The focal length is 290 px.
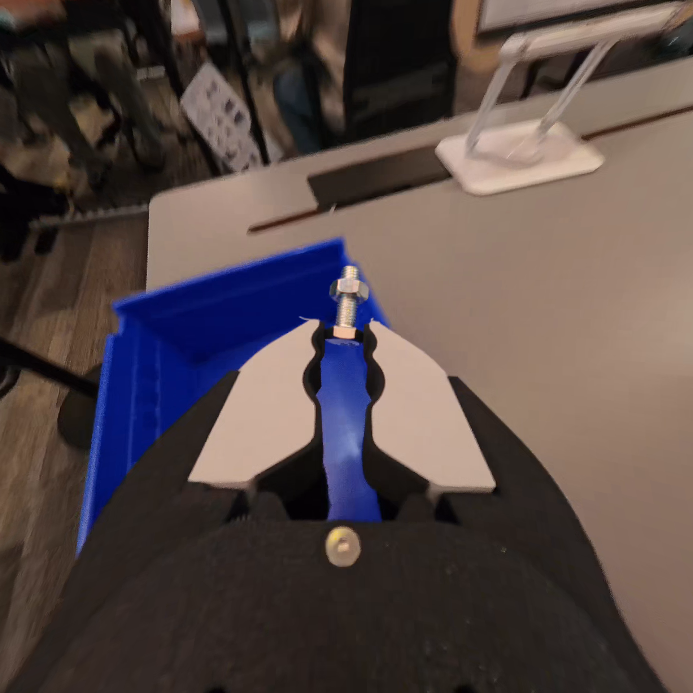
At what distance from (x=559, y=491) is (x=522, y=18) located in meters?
0.491

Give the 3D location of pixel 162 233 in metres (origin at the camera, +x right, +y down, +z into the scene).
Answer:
(-0.293, -0.179, 0.462)

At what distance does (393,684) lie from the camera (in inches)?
1.45

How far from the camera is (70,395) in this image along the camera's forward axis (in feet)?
3.550

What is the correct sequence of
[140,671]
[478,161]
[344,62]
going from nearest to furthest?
1. [140,671]
2. [478,161]
3. [344,62]

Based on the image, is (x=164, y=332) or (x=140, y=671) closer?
(x=140, y=671)

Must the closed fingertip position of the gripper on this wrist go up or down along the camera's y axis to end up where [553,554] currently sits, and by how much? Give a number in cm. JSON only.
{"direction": "down", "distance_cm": 4.7}

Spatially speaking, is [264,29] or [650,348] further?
[264,29]

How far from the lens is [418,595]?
0.145 feet

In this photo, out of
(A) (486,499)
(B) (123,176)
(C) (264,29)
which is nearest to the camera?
(A) (486,499)

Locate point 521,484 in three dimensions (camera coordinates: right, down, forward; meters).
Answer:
(0.038, 0.030, 0.064)

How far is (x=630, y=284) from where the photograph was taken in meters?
0.346

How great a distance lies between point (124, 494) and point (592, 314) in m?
0.428

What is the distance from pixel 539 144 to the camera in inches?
19.71

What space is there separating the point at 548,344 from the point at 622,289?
129mm

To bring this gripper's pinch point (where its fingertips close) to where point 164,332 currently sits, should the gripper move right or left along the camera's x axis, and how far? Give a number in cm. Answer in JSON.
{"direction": "left", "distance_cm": 17.9}

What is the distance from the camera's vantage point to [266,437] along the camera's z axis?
0.238 feet

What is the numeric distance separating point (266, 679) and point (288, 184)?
57.5cm

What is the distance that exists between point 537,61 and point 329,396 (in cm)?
146.8

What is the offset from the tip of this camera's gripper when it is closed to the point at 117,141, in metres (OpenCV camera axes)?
(-1.774, -1.577, 2.109)

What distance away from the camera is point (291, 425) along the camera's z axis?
2.99 inches

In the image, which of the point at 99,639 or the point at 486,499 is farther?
the point at 486,499

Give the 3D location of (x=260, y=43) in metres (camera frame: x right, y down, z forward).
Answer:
(-0.307, -1.085, 1.043)

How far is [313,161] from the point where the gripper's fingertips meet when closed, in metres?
0.517

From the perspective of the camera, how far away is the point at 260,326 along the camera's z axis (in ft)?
1.062

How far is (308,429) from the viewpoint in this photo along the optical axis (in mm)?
75

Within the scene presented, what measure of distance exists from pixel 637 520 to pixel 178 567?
0.335m
